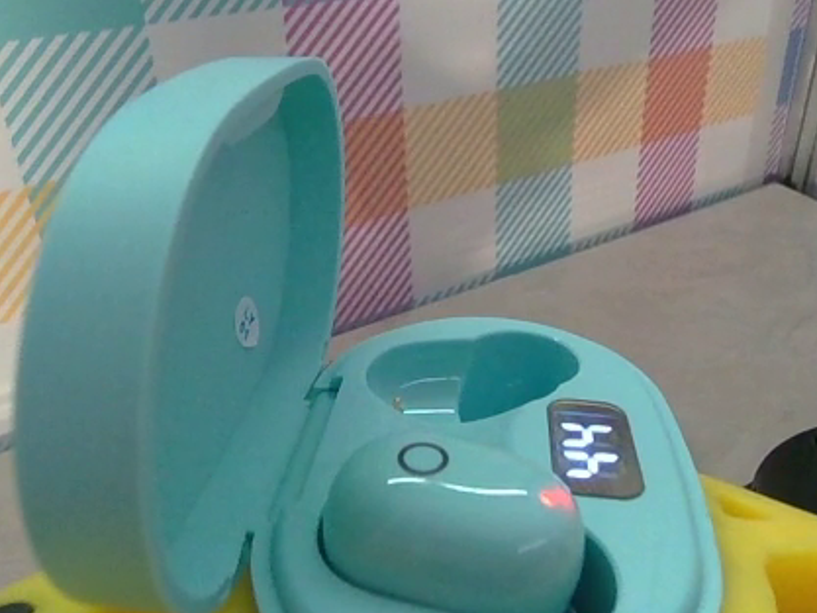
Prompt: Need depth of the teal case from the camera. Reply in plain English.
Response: Looking through the camera, the teal case is about 0.064 m away.

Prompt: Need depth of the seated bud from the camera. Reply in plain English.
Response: Looking through the camera, the seated bud is about 0.058 m away.

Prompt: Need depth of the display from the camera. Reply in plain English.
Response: Looking through the camera, the display is about 0.075 m away.

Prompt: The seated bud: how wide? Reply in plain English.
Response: Measured across, the seated bud comes to 0.014 m.

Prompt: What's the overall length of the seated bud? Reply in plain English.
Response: The physical length of the seated bud comes to roughly 0.021 m.

